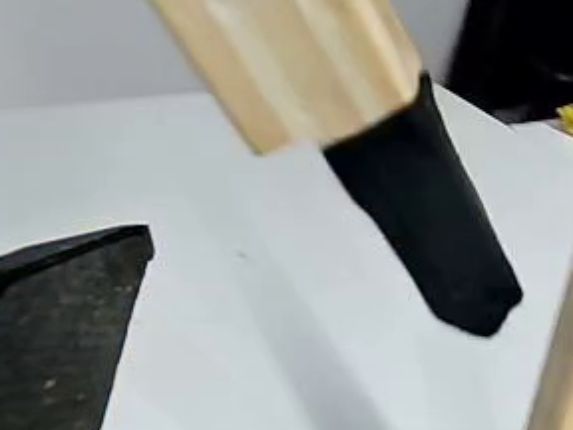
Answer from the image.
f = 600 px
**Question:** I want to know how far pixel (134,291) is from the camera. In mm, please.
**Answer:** Its depth is about 104mm.

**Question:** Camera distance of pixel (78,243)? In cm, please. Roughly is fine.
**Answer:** 9cm, roughly.

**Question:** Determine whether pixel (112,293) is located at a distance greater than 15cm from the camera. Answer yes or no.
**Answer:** No

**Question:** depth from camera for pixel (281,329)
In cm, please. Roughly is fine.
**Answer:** Around 44cm.

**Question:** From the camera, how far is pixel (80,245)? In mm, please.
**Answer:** About 91mm from the camera.

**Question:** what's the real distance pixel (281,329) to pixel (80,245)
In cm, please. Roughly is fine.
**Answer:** Looks like 36cm.

